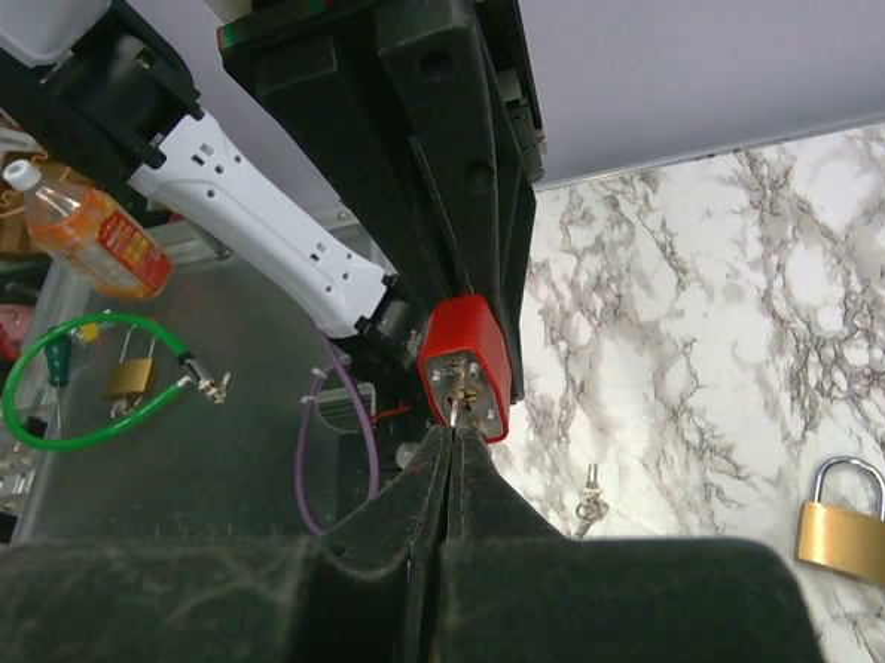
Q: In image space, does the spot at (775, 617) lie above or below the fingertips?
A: below
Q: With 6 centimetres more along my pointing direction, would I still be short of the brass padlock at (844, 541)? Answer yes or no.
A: yes
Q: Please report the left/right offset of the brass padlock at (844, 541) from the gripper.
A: right: 29.5 centimetres
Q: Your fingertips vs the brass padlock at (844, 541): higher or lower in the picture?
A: higher
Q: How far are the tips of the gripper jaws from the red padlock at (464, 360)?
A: 2.0 centimetres
